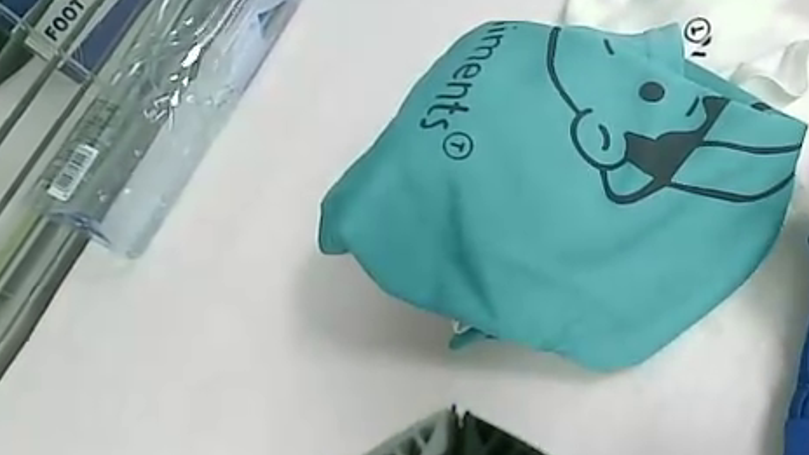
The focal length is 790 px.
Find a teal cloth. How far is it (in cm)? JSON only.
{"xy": [571, 189], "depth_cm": 30.8}
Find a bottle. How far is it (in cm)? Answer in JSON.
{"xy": [203, 37], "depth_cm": 46.9}
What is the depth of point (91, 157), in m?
0.418
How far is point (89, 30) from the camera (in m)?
0.533
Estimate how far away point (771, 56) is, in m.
0.337
